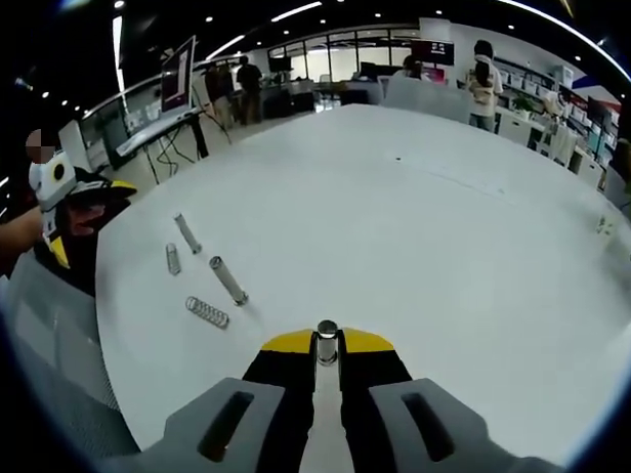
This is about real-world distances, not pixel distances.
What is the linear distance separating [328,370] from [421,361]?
0.240ft

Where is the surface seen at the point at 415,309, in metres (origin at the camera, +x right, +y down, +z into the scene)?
(0.087, 0.064, 0.169)

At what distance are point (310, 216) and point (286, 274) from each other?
9.7cm

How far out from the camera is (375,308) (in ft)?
0.58

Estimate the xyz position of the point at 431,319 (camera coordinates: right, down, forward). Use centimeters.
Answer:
(10.0, 7.2, 15.8)

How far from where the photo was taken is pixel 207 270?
0.764 ft

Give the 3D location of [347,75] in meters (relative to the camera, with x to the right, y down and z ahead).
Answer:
(0.711, -3.679, 3.915)

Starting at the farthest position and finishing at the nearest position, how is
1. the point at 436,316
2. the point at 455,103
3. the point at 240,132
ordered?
1. the point at 240,132
2. the point at 455,103
3. the point at 436,316

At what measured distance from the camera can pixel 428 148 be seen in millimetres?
442

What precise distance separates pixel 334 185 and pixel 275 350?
28.9cm

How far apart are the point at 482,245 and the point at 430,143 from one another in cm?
37.5

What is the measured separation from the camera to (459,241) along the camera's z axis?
0.22 metres

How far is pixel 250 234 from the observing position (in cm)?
27.2

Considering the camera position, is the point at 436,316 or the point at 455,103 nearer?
the point at 436,316

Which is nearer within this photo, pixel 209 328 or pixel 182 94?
pixel 209 328

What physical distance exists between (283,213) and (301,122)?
1.859 feet

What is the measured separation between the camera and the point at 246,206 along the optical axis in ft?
1.06

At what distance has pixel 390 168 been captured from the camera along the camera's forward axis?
37.0 centimetres

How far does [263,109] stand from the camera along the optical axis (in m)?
3.92

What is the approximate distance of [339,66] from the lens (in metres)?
3.83

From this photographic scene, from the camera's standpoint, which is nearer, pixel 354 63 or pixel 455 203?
pixel 455 203

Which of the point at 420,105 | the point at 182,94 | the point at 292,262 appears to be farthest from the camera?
the point at 420,105

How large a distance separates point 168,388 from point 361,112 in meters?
1.00
